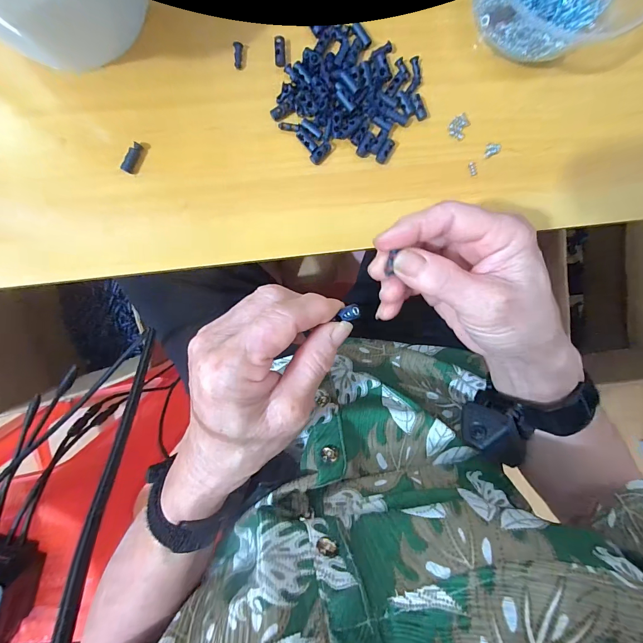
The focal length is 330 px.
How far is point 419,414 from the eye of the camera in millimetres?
277

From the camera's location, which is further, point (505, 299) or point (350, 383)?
point (350, 383)

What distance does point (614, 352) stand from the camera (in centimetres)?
69.4

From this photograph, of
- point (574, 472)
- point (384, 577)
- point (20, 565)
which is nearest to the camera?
point (384, 577)

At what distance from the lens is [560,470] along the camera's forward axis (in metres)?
0.26

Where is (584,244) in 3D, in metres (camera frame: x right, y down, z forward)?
(0.594, -0.173, 0.745)

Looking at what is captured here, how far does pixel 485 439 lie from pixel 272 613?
163 millimetres

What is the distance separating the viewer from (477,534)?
0.18 m

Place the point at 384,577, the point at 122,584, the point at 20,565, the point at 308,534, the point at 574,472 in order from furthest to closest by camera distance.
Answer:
the point at 20,565
the point at 574,472
the point at 122,584
the point at 308,534
the point at 384,577

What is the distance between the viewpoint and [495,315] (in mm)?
179

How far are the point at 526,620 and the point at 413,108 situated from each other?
0.32m

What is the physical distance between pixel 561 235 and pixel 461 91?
1.221 feet

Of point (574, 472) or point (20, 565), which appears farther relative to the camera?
point (20, 565)

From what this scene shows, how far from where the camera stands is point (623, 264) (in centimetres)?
65.8

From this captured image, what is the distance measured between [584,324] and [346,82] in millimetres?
791

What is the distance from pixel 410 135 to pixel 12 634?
560 millimetres

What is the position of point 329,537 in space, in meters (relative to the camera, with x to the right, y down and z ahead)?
(0.004, 0.128, 0.196)

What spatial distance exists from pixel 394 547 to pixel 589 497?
179 millimetres

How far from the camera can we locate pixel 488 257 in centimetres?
19.1

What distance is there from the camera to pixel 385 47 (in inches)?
10.20

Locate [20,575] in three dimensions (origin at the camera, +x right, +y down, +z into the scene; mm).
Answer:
(-262, 221, 287)

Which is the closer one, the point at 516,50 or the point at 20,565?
the point at 516,50

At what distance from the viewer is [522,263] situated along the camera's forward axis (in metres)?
0.18
